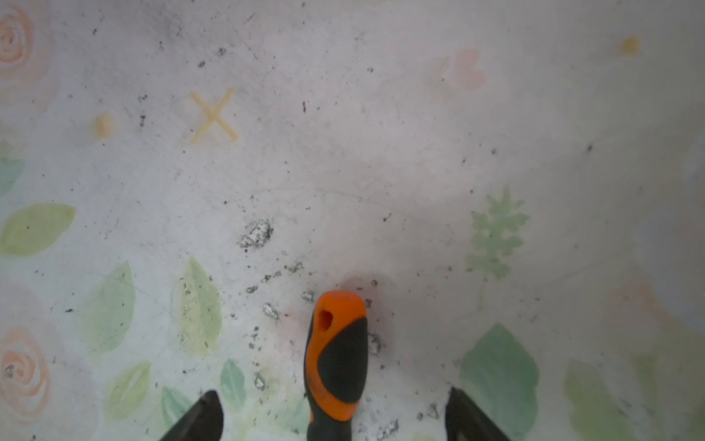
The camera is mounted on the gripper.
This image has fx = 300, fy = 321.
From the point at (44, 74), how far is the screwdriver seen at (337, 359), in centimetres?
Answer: 21.3 centimeters
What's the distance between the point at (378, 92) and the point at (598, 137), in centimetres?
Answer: 8.8 centimeters
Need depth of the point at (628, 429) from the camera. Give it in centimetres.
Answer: 11.9 centimeters
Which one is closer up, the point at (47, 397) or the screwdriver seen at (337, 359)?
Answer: the screwdriver seen at (337, 359)
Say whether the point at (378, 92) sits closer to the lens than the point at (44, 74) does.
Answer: yes
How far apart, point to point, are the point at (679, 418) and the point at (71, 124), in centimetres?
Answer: 30.3 centimeters
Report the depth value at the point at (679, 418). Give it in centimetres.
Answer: 11.7 centimeters
